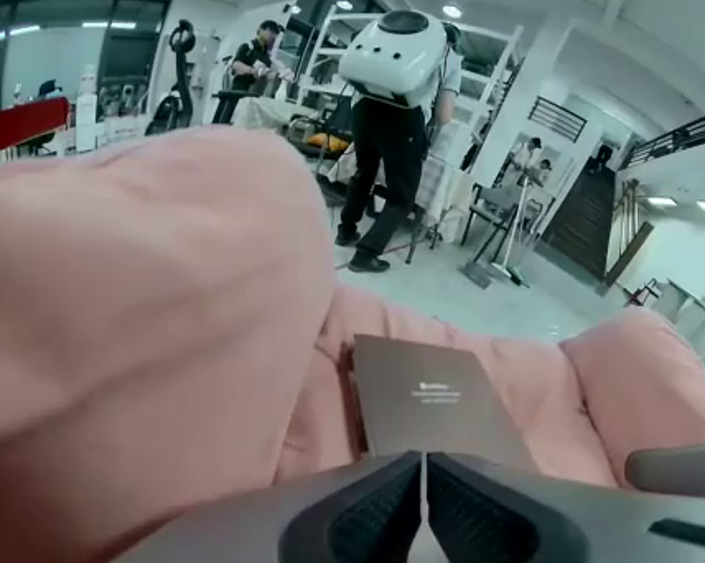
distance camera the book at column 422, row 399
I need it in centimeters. Maybe 19.4 cm.
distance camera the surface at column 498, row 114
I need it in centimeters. Maybe 191.3 cm.
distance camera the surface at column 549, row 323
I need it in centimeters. Maybe 148.3 cm.
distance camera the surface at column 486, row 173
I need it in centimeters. Maybe 212.6 cm.
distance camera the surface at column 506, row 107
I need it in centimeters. Maybe 186.9 cm.
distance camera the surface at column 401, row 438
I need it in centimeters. Maybe 16.1 cm.
